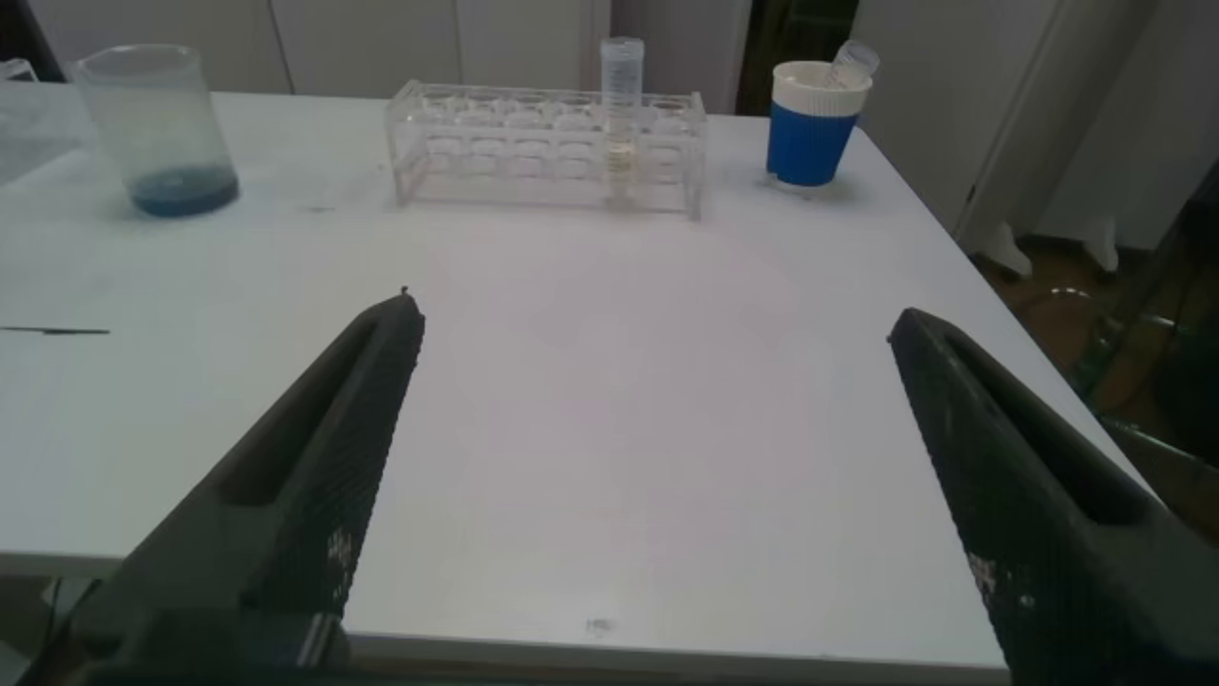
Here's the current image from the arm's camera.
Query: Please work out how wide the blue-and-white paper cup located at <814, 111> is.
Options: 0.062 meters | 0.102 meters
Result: 0.062 meters
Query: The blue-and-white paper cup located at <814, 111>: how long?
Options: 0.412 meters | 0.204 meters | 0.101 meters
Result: 0.101 meters
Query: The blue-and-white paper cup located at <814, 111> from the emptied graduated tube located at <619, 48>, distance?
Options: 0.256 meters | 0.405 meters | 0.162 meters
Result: 0.162 meters
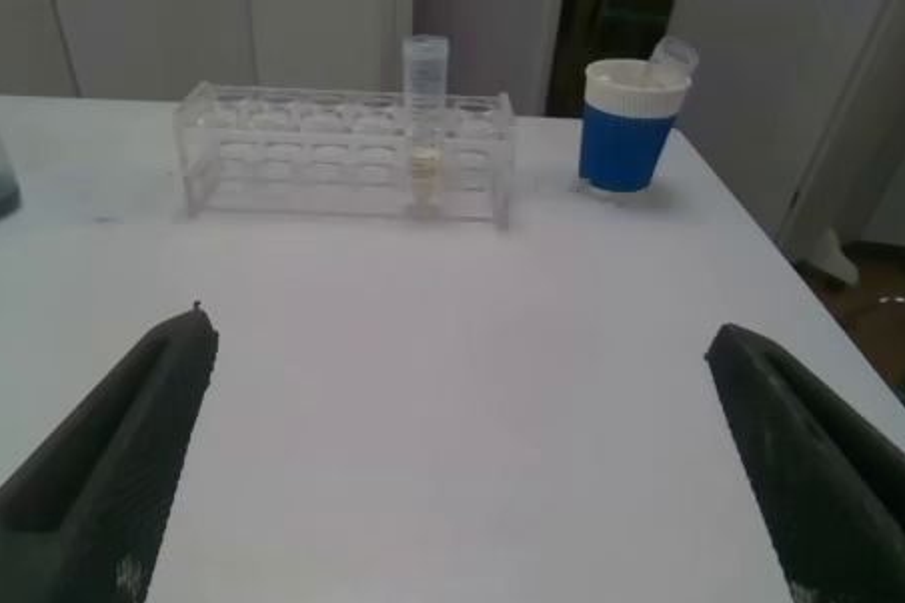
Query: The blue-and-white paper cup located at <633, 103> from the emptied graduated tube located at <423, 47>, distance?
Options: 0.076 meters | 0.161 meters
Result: 0.161 meters
